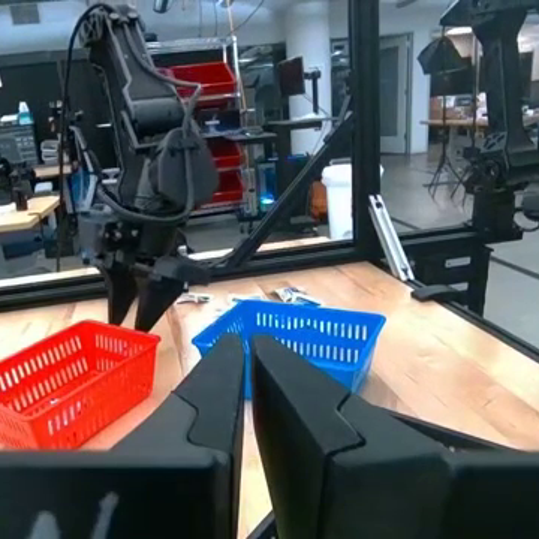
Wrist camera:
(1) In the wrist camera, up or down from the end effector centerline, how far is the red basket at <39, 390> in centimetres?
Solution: 21.0 cm down
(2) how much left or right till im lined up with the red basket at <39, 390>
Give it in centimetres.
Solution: 17.1 cm left
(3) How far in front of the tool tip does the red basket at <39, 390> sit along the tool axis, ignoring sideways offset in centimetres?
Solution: approximately 30.4 cm
